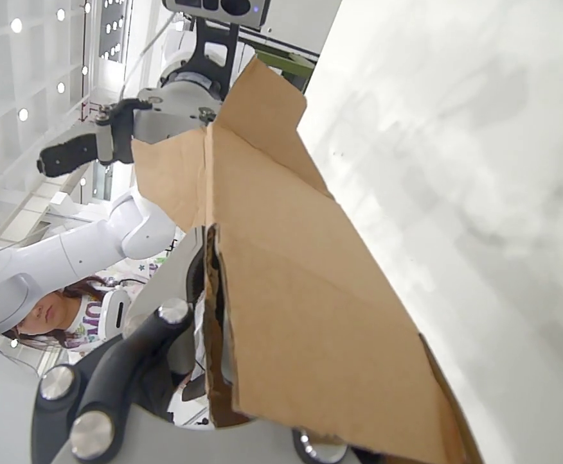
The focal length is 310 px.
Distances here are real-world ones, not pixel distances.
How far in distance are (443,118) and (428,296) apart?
5.88 inches

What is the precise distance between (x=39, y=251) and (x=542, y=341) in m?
0.587

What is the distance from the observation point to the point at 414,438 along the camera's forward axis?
0.074 m

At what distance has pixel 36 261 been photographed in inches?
16.60

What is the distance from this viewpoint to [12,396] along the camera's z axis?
1.000ft

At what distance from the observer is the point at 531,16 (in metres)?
0.211

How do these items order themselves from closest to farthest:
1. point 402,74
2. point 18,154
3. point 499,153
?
point 499,153 → point 402,74 → point 18,154

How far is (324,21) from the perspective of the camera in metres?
1.224

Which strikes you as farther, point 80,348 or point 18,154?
point 18,154

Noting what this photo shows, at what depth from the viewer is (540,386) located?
0.600 ft

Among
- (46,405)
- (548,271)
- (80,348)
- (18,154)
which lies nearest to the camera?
(46,405)

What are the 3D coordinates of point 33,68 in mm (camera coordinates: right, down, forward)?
(-3983, -2678, 4083)

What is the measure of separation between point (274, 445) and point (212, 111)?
20.2cm

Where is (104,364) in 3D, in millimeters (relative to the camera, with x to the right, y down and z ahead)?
(-40, 31, 64)

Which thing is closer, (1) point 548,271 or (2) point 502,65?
(1) point 548,271

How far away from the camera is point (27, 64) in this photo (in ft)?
12.939

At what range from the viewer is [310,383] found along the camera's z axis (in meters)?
0.067

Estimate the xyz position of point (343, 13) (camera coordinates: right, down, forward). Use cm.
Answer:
(9.3, -32.6, 45.0)

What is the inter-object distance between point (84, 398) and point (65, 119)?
274.69 inches

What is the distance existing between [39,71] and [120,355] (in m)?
6.352

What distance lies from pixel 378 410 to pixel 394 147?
0.298m

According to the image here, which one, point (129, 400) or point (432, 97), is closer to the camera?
point (129, 400)

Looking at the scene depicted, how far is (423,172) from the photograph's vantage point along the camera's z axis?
28.9 centimetres
